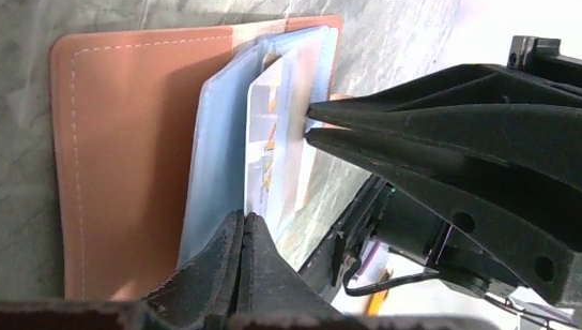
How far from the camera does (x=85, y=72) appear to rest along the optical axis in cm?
10.1

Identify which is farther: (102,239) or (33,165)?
(102,239)

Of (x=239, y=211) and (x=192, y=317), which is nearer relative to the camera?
(x=192, y=317)

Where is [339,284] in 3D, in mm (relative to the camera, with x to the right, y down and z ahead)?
(47, 117, 456)

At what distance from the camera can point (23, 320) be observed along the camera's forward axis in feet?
0.11

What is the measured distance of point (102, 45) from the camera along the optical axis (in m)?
0.10

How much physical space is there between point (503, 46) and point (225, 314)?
0.65m

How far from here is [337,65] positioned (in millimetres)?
250

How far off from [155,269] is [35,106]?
0.08 meters

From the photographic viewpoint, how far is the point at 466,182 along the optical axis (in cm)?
17.1

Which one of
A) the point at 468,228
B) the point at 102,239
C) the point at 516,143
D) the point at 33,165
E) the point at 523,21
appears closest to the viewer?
the point at 33,165

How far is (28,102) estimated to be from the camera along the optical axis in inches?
3.59

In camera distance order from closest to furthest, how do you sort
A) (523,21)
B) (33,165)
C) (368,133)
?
(33,165) < (368,133) < (523,21)

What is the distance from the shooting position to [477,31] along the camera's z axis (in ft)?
2.09

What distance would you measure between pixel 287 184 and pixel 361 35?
10.8 cm

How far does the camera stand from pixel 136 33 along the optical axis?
111 mm

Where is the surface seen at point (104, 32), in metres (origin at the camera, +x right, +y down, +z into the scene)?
(-0.042, -0.030, 0.102)

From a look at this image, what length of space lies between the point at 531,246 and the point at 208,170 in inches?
4.13

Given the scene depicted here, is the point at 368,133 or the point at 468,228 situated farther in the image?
the point at 368,133

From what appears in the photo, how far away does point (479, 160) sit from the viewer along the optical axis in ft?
0.58

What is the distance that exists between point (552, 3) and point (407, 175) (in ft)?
1.71

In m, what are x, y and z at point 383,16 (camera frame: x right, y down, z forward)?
(0.058, -0.093, 0.294)
